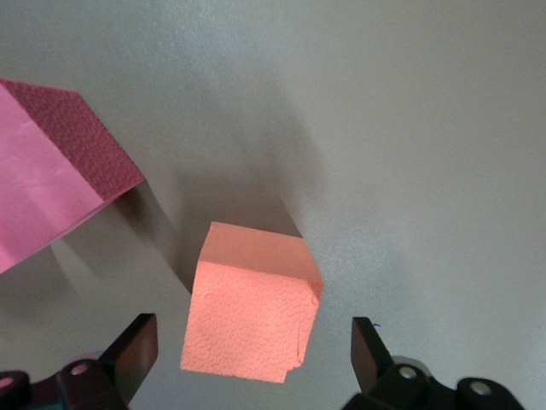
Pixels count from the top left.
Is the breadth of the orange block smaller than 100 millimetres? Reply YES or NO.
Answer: YES
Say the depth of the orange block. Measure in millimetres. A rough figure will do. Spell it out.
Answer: one hundred fifty-four millimetres
